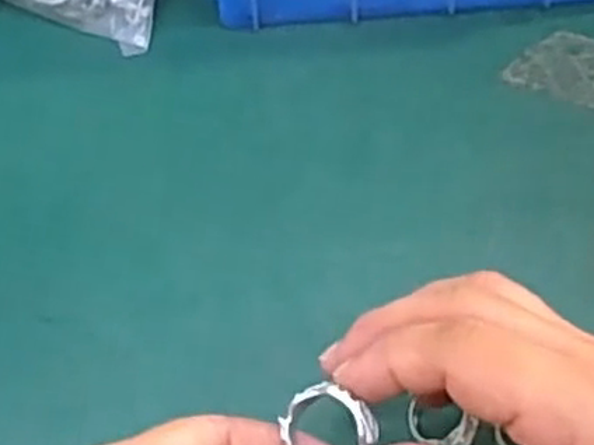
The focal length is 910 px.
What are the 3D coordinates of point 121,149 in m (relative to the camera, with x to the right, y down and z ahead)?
(-0.075, -0.032, 0.387)

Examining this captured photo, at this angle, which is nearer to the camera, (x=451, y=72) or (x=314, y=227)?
(x=314, y=227)

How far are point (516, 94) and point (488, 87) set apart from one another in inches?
0.51

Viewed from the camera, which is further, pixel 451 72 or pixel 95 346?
pixel 451 72

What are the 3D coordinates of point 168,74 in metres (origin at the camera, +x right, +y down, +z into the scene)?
(-0.058, -0.068, 0.413)

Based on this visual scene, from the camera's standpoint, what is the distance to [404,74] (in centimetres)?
41.2

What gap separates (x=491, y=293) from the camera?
25.8 centimetres

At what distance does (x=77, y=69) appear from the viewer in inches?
16.41

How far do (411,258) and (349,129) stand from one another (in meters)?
0.068

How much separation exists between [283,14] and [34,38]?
0.119 m

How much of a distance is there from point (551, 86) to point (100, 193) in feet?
0.672

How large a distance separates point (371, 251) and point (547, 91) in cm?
11.7

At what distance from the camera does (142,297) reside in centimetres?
35.0

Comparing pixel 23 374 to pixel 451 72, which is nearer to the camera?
pixel 23 374

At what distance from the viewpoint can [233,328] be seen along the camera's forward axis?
0.344m

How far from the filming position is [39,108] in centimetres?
40.4

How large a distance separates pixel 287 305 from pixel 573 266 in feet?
0.368

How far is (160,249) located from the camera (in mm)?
360

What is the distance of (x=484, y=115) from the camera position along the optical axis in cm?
39.5

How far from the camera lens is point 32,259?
36.2 cm

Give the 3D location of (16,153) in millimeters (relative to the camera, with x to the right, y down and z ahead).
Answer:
(-120, -30, 390)
